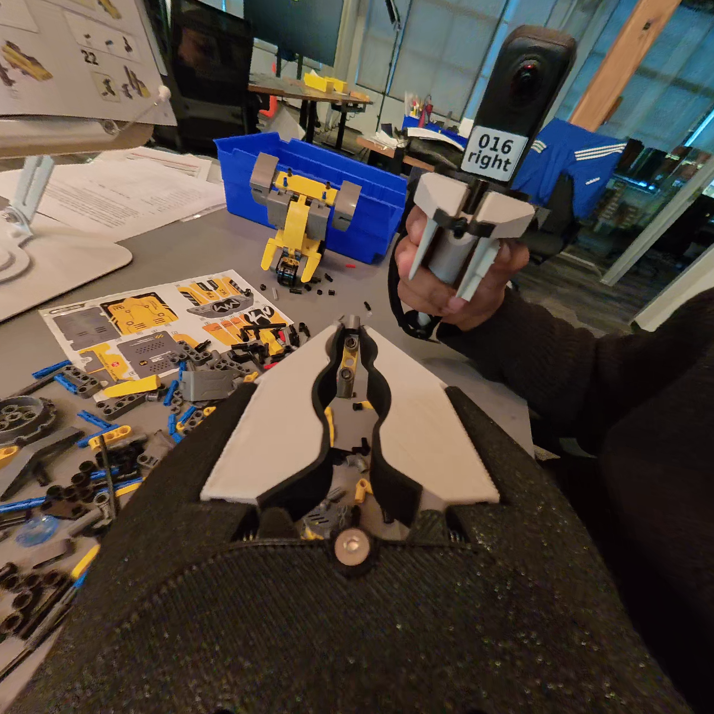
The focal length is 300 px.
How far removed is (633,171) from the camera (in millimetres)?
4100

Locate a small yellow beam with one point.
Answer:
(349,361)

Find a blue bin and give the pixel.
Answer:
(363,185)

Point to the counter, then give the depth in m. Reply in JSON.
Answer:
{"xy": [216, 247], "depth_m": 0.428}

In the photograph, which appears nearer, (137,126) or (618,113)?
(137,126)

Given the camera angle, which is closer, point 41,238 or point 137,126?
point 137,126

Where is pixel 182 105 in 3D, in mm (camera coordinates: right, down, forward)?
(-191, -275, 327)

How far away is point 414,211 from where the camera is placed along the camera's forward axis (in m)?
0.203

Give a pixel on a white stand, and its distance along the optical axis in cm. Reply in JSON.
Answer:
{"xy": [58, 262], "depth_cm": 31.8}

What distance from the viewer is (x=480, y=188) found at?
0.203 meters

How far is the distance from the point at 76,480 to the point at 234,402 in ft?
0.595

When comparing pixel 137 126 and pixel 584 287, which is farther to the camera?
pixel 584 287

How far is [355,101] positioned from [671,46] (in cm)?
391.5

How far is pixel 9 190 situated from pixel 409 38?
22.642 ft

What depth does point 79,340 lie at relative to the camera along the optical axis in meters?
0.263

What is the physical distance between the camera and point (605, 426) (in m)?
0.313

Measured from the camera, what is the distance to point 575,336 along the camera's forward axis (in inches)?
12.78

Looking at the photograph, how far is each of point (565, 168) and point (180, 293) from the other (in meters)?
2.400

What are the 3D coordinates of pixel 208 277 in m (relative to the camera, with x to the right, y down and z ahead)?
(-0.185, -0.098, 0.373)

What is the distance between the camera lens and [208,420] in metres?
0.082

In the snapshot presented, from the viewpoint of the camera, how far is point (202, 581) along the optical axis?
0.047 meters
